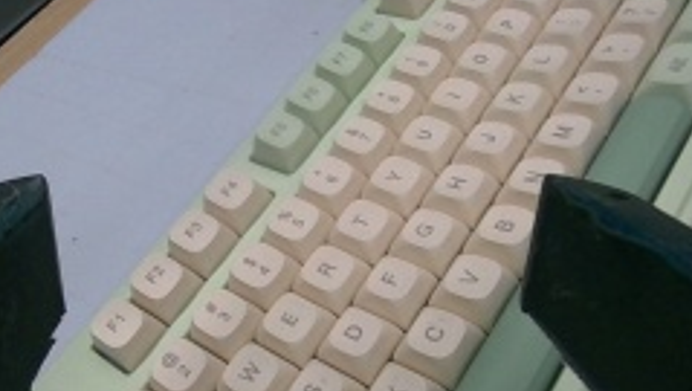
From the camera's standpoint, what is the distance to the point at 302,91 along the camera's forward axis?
229mm

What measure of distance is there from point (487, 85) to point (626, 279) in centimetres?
14.2

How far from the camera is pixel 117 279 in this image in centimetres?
24.8

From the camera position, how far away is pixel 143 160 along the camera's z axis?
297 millimetres

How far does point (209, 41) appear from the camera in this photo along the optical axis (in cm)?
35.1

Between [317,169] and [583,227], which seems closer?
[583,227]

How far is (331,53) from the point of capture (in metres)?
0.239

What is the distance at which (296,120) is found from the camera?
0.221 meters

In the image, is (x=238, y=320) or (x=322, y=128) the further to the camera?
(x=322, y=128)

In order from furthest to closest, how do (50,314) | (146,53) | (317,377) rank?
(146,53), (317,377), (50,314)

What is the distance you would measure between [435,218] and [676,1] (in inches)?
4.43

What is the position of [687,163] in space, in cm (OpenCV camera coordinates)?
(9.3, -0.8, 18.9)

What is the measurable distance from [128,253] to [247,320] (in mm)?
103

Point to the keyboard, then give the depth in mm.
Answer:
(401, 198), 195 mm

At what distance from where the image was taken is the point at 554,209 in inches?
3.99

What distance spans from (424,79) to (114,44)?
0.235 meters

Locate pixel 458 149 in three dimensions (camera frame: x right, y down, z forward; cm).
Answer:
(3.5, -1.4, 20.9)

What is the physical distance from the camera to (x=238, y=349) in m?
0.175
